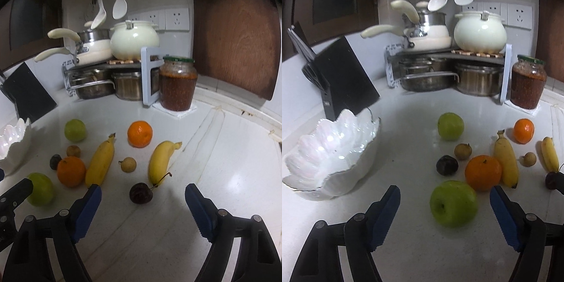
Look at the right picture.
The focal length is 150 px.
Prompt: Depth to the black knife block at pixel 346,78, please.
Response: 11.5 inches

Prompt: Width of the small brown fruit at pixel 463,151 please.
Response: 1.1 inches

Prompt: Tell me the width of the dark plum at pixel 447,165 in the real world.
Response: 1.2 inches

